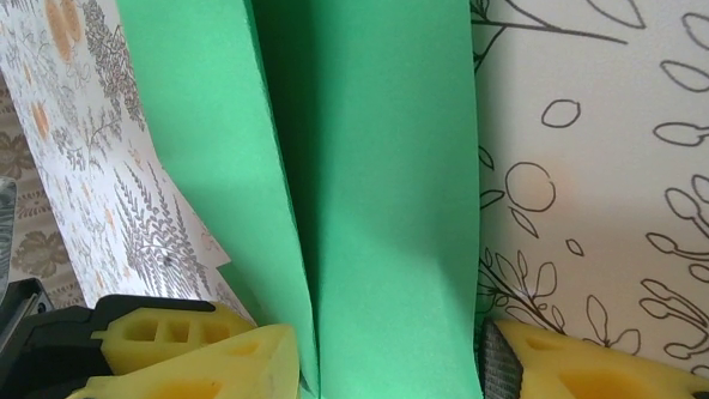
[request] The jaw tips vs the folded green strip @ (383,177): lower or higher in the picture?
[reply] Lower.
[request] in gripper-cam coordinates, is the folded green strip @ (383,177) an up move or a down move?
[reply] Up.
